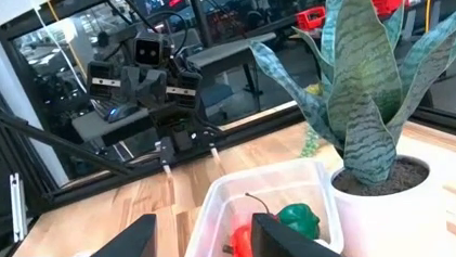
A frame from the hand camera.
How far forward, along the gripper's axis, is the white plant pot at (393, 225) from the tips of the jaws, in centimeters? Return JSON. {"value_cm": 16.2}
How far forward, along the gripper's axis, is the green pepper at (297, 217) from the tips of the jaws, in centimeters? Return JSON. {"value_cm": 22.5}
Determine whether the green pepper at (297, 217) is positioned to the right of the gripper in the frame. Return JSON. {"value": true}
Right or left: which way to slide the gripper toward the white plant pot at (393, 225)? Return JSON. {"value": "right"}
